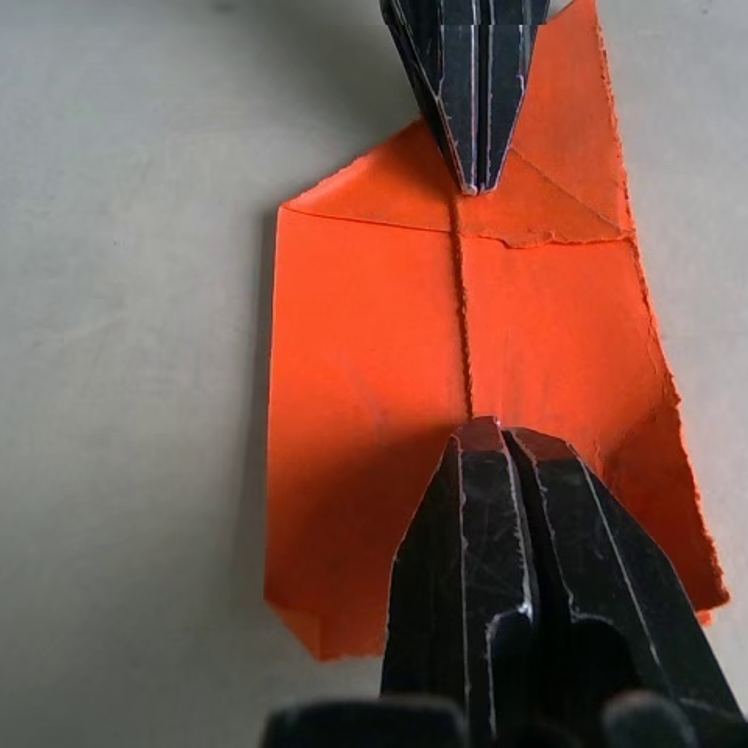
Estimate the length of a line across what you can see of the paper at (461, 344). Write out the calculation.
Real size ~ 7.4 cm
Endpoints: (272, 387), (648, 303)
Size in pixels = sqrt((648 - 272)**2 + (387 - 303)**2) = 385 px
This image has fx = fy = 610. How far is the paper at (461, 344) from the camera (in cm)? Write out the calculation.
Depth = focal length * real size / size in pixels = 610 * 7.4 / 385 = 11.7 cm
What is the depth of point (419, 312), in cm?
11.6
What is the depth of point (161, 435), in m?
0.101
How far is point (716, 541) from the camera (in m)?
0.105
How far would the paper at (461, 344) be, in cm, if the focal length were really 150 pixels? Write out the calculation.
Depth = focal length * real size / size in pixels = 150 * 7.4 / 385 = 2.9 cm
